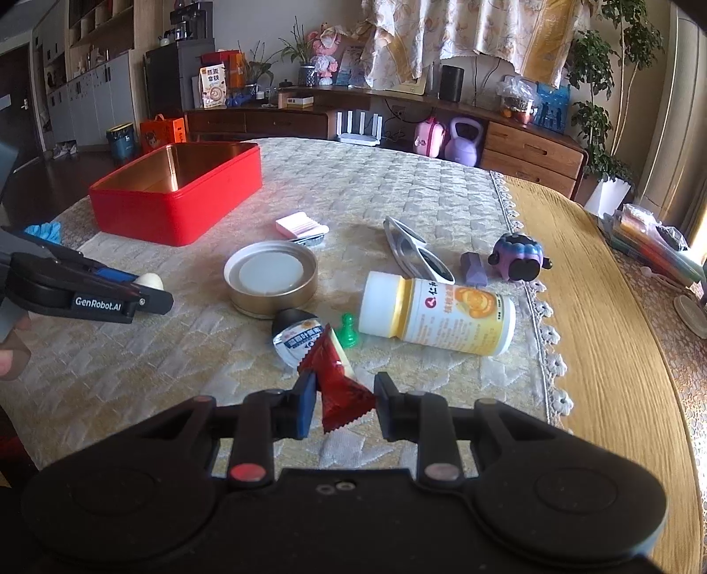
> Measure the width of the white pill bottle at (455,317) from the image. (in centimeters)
4.1 cm.
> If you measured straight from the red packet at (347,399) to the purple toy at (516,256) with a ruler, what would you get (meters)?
0.217 m.
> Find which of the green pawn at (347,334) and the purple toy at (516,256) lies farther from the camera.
The purple toy.
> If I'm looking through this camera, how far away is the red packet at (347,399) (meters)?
0.132 m.
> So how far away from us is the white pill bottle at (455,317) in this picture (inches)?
7.9 in.
